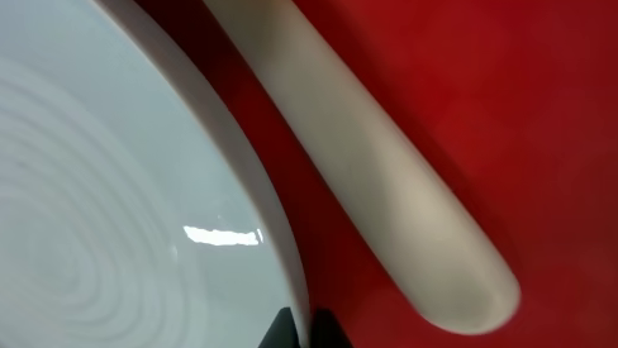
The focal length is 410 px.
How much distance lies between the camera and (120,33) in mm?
75

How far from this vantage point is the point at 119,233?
0.11 m

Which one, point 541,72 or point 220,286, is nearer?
point 541,72

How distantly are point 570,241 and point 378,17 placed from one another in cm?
5.5

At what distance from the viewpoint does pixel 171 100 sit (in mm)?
80

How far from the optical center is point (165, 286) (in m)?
0.11

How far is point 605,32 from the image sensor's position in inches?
2.43

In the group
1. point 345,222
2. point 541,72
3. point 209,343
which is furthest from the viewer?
point 209,343

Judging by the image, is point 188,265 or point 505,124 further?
point 188,265

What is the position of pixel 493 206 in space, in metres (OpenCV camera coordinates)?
(0.035, 0.006, 0.079)

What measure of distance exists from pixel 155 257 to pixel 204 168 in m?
0.04

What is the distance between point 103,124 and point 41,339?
104mm

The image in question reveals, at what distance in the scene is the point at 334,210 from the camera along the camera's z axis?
89 mm

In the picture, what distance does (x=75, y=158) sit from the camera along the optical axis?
9.8 centimetres

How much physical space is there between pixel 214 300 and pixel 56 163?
5.3 centimetres

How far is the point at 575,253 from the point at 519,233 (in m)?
0.01

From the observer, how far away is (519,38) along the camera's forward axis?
6.5 centimetres

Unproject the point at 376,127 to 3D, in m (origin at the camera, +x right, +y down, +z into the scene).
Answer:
(0.012, -0.008, 0.073)

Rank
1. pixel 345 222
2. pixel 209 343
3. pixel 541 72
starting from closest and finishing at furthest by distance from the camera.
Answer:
pixel 541 72 < pixel 345 222 < pixel 209 343

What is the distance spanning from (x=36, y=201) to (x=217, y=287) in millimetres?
56

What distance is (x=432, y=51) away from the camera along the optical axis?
69 millimetres

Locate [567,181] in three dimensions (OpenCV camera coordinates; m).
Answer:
(0.046, 0.001, 0.073)

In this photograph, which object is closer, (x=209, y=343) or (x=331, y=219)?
(x=331, y=219)
